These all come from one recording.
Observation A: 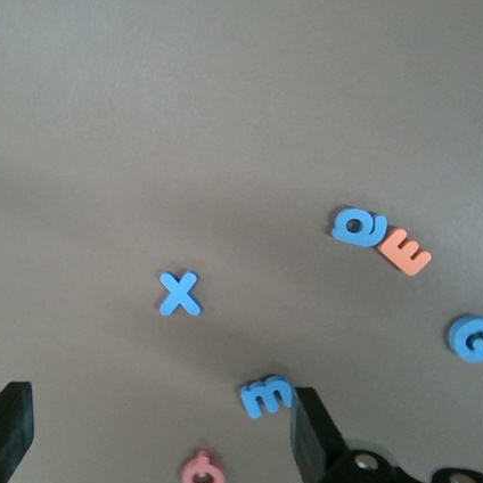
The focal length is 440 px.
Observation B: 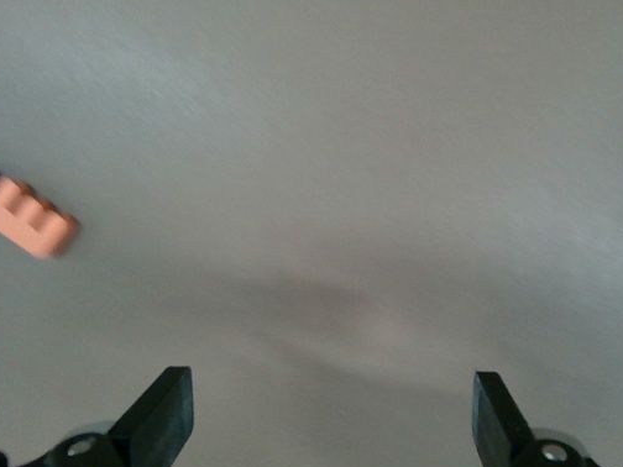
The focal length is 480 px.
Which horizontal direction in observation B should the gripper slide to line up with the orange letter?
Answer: left
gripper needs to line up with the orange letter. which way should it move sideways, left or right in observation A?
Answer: right
